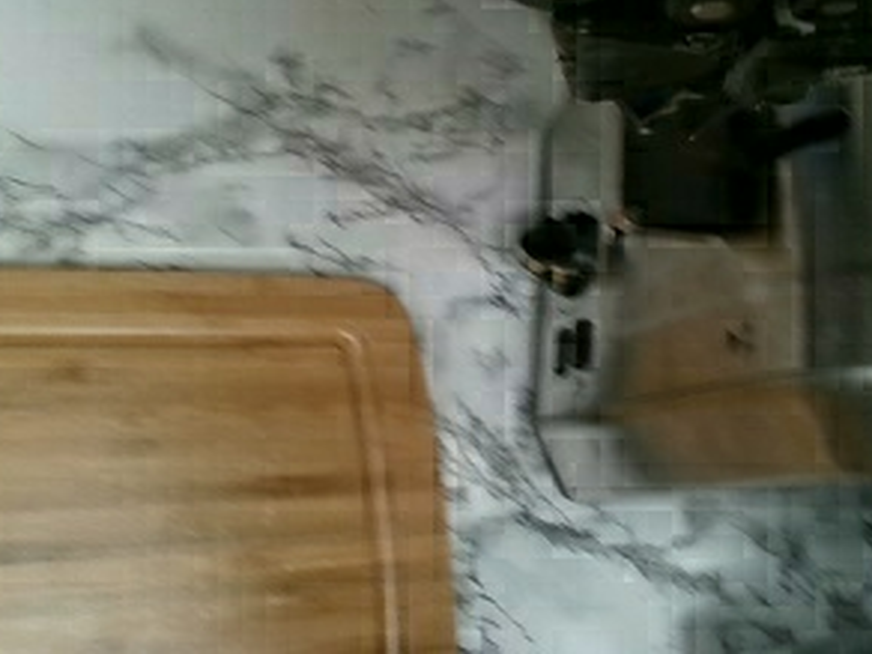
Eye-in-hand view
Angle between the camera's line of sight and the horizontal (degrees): 73
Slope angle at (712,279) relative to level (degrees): 88
